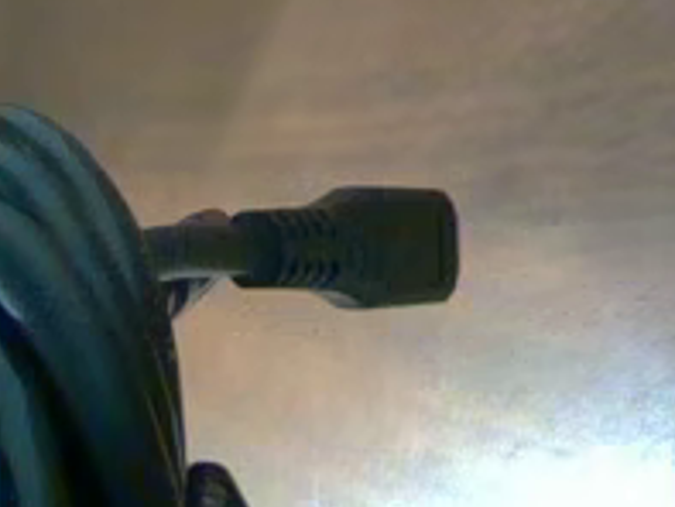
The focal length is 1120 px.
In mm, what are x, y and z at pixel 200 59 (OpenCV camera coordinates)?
(-57, -79, 451)

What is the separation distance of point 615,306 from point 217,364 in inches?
8.42

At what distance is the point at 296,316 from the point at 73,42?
225 mm

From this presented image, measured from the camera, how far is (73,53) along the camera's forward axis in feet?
1.830

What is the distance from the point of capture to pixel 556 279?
0.312 metres

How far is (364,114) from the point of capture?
1.209 feet

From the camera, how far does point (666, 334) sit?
0.286m

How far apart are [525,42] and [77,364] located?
0.246 metres

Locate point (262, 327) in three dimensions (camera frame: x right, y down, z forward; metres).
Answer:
(-0.030, 0.028, 0.437)

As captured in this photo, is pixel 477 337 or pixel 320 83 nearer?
pixel 477 337

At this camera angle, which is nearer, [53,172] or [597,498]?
[53,172]

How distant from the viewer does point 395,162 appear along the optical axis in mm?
359

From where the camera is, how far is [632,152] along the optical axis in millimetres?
286

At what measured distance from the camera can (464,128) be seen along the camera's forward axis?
0.332 meters

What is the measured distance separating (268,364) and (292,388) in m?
0.017

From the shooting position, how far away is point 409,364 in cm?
36.7

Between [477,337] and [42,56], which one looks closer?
[477,337]

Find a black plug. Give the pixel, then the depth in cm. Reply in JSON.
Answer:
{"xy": [344, 241], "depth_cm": 15.6}
